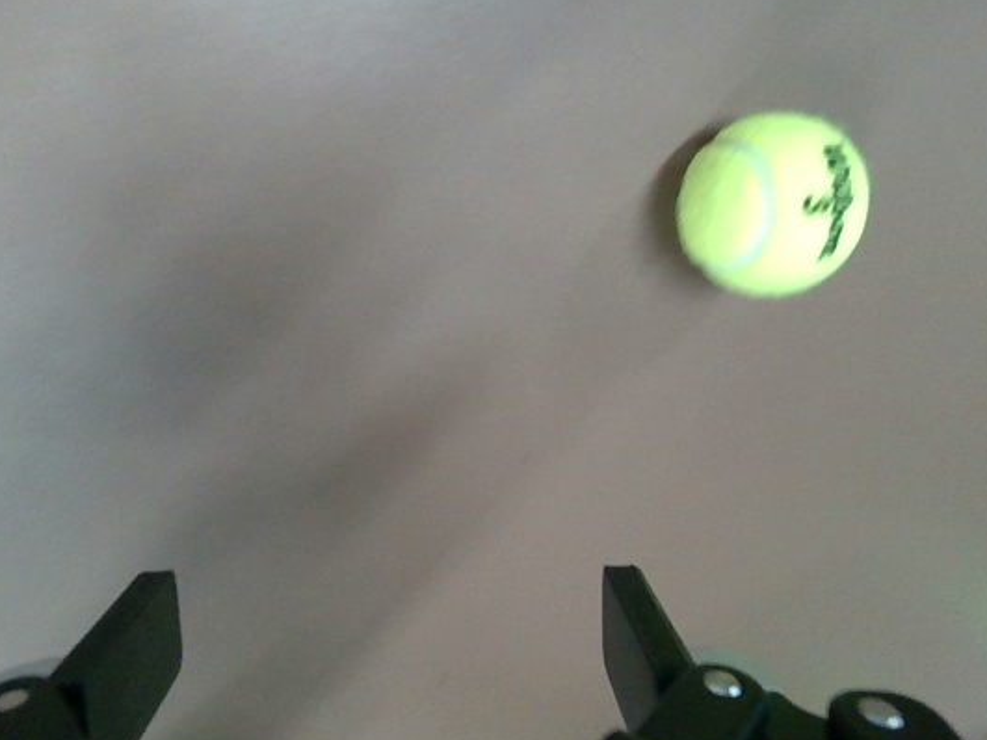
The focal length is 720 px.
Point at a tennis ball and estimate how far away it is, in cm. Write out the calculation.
Position in the image: (772, 209)
Endpoints: (773, 114), (773, 296)
Size in the image = 296 - 114 = 182 px
True size ≈ 6.8 cm
Distance from the camera = focal length * true size / size in the image = 720 * 6.8 / 182 = 26.9 cm
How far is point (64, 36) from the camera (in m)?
0.246
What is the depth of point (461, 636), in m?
0.375
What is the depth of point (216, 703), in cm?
36.2
